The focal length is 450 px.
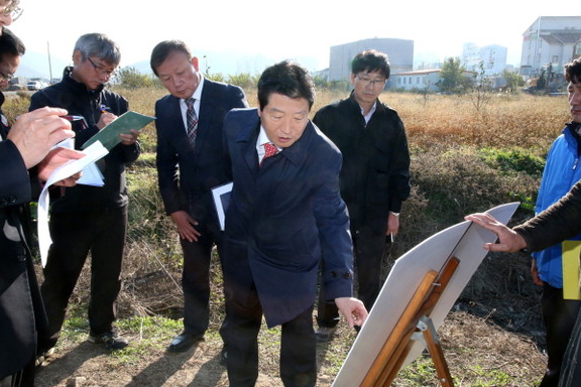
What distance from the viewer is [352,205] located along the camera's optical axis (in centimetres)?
354

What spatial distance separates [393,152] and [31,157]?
2651 millimetres

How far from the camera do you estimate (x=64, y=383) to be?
296 centimetres

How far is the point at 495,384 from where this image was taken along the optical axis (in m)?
3.07

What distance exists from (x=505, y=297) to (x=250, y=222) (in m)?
4.15

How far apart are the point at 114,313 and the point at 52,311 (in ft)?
1.38

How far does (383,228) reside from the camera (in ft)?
11.8

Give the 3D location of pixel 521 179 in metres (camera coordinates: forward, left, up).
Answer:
(6.30, -3.24, 0.19)

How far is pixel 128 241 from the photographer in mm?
5169

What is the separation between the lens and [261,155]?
2.30 m

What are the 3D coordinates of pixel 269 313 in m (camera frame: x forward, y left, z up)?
(2.28, 0.10, -0.61)

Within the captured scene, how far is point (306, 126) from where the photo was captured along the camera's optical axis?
2242mm

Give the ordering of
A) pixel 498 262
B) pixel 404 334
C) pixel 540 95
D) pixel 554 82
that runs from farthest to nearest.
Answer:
pixel 554 82, pixel 540 95, pixel 498 262, pixel 404 334

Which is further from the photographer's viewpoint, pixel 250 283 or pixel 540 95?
pixel 540 95

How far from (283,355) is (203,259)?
118 cm

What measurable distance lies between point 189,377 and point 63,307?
993 millimetres

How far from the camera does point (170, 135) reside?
322 cm

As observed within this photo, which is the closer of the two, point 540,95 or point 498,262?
point 498,262

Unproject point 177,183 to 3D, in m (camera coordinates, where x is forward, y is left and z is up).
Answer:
(3.42, 0.87, 0.07)

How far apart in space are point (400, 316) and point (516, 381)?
216 centimetres

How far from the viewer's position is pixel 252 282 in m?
2.42

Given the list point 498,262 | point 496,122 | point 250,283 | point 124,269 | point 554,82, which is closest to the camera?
point 250,283
